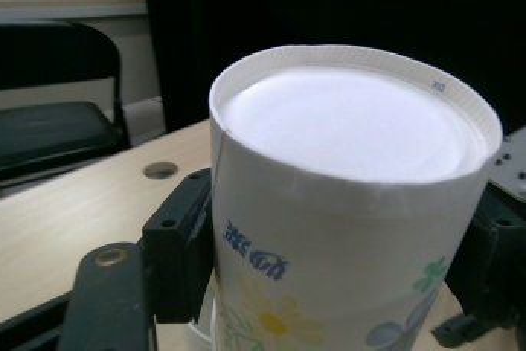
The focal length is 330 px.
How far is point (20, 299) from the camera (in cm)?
29.5
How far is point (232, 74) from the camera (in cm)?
7.4
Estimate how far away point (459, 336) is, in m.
0.225
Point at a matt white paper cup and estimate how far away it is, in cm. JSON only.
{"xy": [346, 214], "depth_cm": 5.1}
